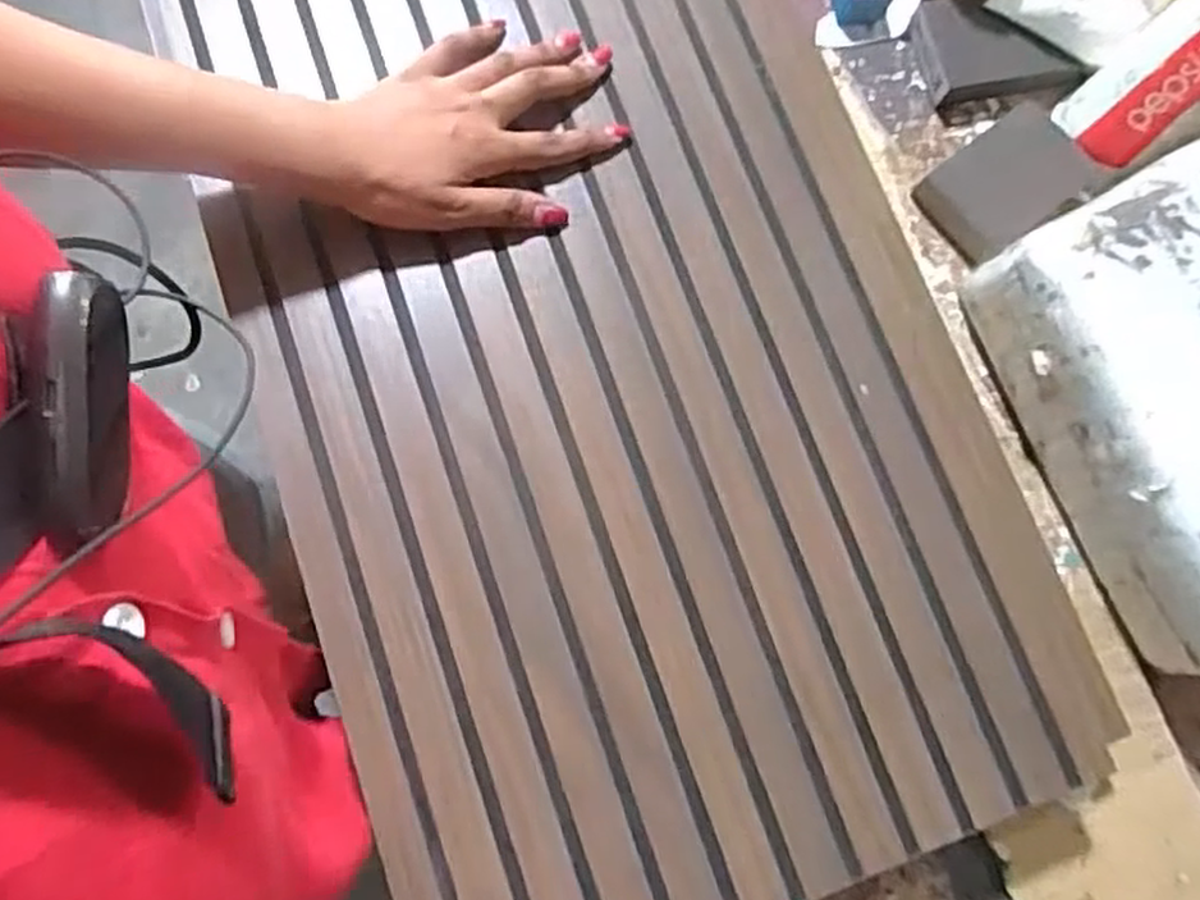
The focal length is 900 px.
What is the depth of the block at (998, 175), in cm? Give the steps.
Opposite edges: (942, 238), (1072, 140)
True span ~ 11.1 cm
Span in the image = sqrt((1072 - 942)**2 + (238 - 140)**2) = 163 px
Distance = focal length * true span / span in the image = 900 * 11.1 / 163 = 61.3 cm
